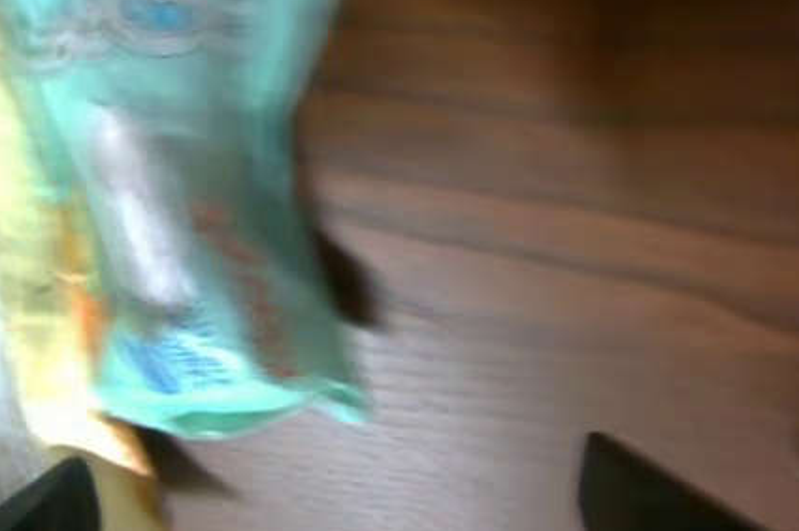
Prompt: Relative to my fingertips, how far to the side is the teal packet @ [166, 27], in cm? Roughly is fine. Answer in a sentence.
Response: The lateral offset of the teal packet @ [166, 27] from the gripper fingertips is 3 cm left.

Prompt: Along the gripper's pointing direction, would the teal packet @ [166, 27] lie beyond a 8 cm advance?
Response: no

